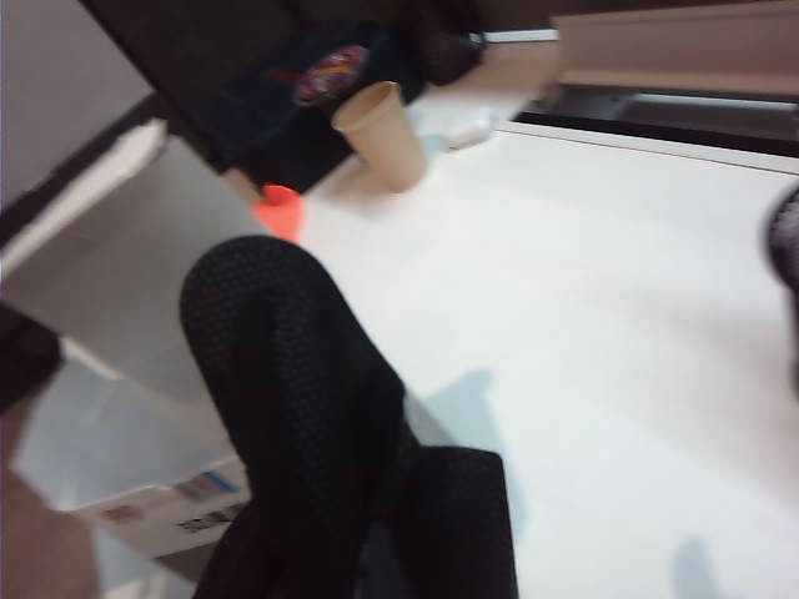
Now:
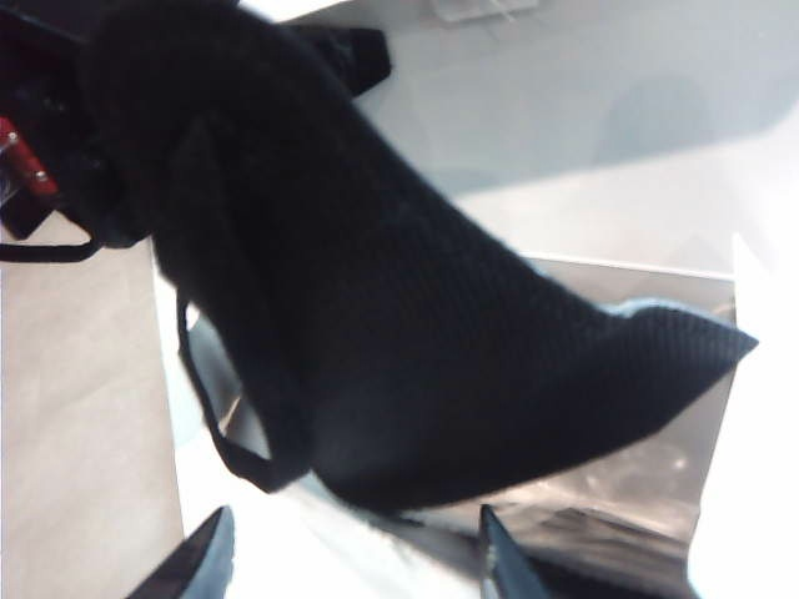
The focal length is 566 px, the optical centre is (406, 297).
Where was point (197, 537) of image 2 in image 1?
on the gripper
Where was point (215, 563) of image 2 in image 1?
on the gripper
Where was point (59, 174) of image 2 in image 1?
out of view
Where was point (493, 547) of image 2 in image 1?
on the gripper
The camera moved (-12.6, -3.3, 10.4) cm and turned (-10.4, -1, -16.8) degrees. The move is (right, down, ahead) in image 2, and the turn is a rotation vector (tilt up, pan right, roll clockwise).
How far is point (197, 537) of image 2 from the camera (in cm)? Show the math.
Match in image 1: it moves with the camera, so can't triangulate
Depth ~ 8.6 cm
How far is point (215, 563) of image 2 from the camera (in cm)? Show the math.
Match in image 1: it moves with the camera, so can't triangulate
Depth ~ 8.5 cm
